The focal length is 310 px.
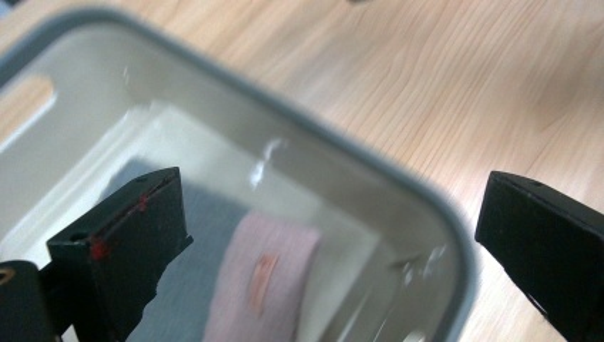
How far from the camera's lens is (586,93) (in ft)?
0.839

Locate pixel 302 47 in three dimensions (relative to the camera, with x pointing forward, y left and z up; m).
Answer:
(0.281, 0.000, 0.112)

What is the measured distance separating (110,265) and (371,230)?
0.587ft

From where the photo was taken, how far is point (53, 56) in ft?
0.617

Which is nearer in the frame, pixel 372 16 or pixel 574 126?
pixel 574 126

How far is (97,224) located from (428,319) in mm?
133

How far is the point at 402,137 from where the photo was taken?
245 millimetres

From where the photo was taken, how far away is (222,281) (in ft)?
0.681

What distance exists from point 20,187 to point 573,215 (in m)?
0.289

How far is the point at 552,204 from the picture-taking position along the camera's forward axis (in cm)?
6.7

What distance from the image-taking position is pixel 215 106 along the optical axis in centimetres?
20.9

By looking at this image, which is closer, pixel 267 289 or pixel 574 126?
pixel 267 289

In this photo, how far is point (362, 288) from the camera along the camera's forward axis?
0.673ft

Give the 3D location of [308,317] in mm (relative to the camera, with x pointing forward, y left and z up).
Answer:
(201, -4, -95)

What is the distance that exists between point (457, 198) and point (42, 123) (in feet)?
0.956

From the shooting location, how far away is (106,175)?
238 mm

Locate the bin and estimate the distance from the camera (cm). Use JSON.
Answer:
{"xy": [398, 177], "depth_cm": 15.0}

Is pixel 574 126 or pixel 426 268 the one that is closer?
pixel 426 268
